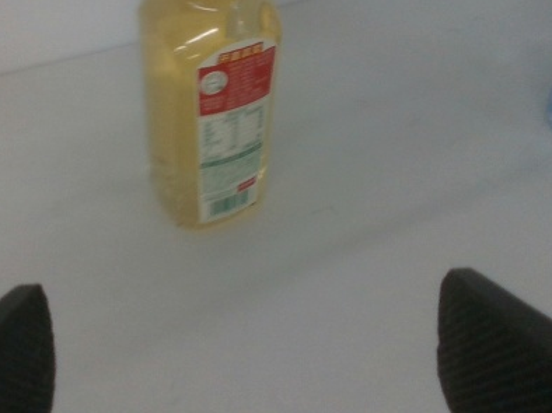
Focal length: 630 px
Query: Which one, up or down in the camera frame, makes the tool point straight at the bottle @ (209, 16)? Use a full sentence.
Result: For pointing at the bottle @ (209, 16), the required shift in the wrist image is up.
Query: From the tips of the fingers, how far forward along the approach axis is the bottle @ (209, 16) in cm? Use a full sentence.
Result: Counting only the direction the gripper points, the bottle @ (209, 16) is ahead of the jaw tips by 19 cm.
Query: does the tool need to go right to center on the bottle @ (209, 16)
Result: No
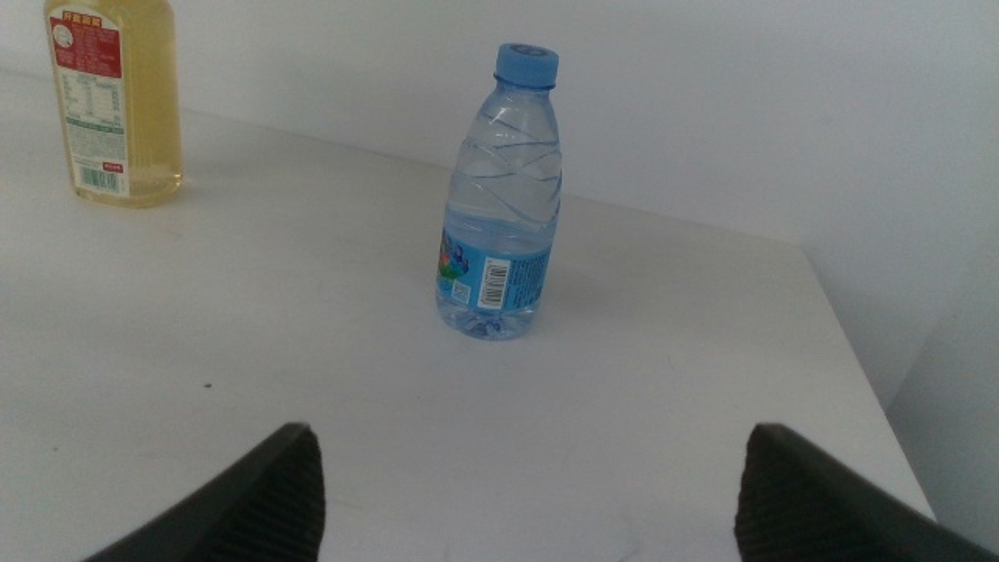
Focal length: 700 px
Query: Which one, up or down in the camera frame, makes the tool point straight at the blue cap @ (525, 61)? Use a full sentence.
Result: For pointing at the blue cap @ (525, 61), the required shift in the wrist image is up.
Query: From the tips of the fingers, how far forward along the approach axis is the bottle @ (501, 211) in cm? Use a full sentence.
Result: Counting only the direction the gripper points, the bottle @ (501, 211) is ahead of the jaw tips by 27 cm.
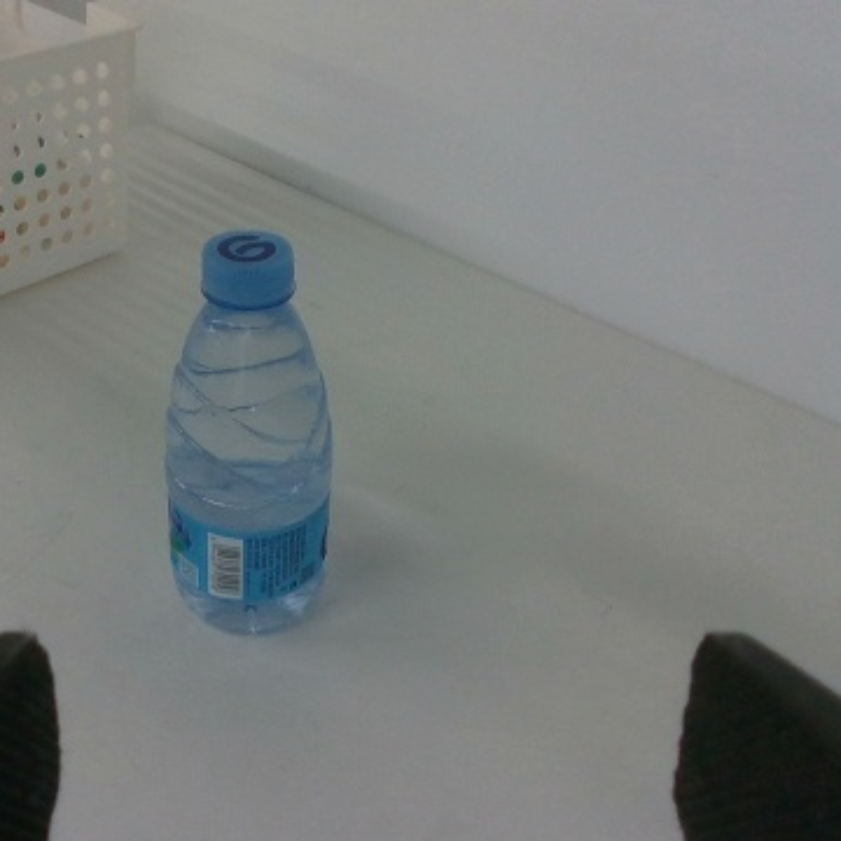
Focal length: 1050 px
Query: From the tips of the fingers, how far forward along the approach axis is the blue cap @ (244, 255) in cm? Use a full sentence.
Result: Counting only the direction the gripper points, the blue cap @ (244, 255) is ahead of the jaw tips by 25 cm.
